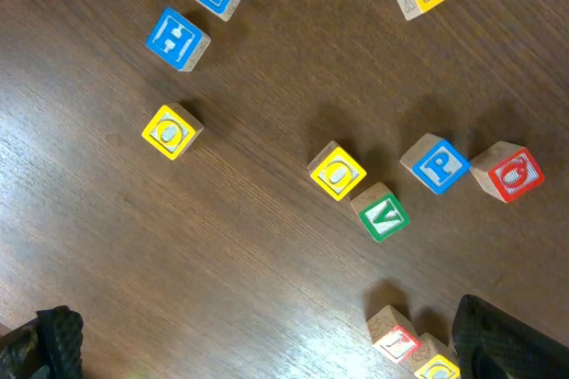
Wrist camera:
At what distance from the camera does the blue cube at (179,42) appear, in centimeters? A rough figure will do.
approx. 24 cm
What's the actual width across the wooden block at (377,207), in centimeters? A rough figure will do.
approx. 3 cm
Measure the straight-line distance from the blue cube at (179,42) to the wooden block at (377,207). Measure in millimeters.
approx. 183 mm
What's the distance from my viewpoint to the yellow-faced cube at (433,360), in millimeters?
approx. 306 mm
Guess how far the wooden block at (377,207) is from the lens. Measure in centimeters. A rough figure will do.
approx. 27 cm
